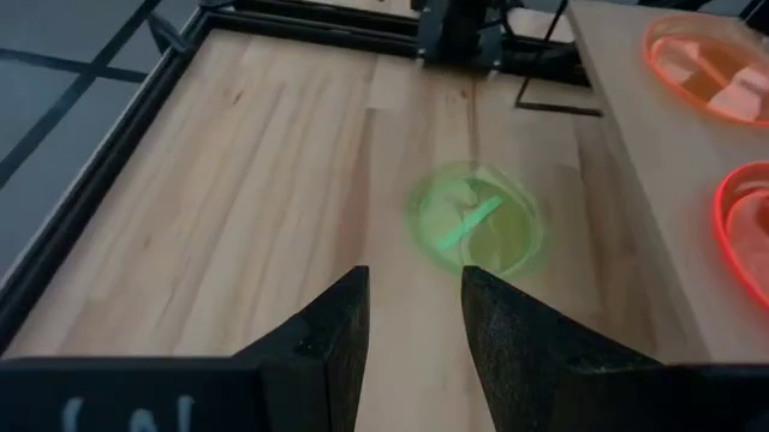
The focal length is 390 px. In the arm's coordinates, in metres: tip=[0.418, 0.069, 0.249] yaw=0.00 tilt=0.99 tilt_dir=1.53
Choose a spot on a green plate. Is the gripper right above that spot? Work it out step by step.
Green plate: pixel (474, 222)
Spot straight below the gripper: (379, 430)
Error right in the picture ≈ 0.101 m
Error up in the picture ≈ 0.205 m
Picture right, in the arm's axes = (cos(yaw), sin(yaw)) = (cos(0.00), sin(0.00)) = (1.000, 0.000)
Picture up, in the arm's axes = (-sin(yaw), cos(yaw)) = (0.000, 1.000)
Move = error right × picture right + error up × picture up = 0.101 × (1.000, 0.000) + 0.205 × (0.000, 1.000) = (0.101, 0.205) m
New position = tip + move = (0.418, 0.069) + (0.101, 0.205) = (0.519, 0.274) m
Length of the move = √(0.101² + 0.205²) = 0.229 m
Lined up (within 0.02 m)? 0.229 ≥ 0.02, so no
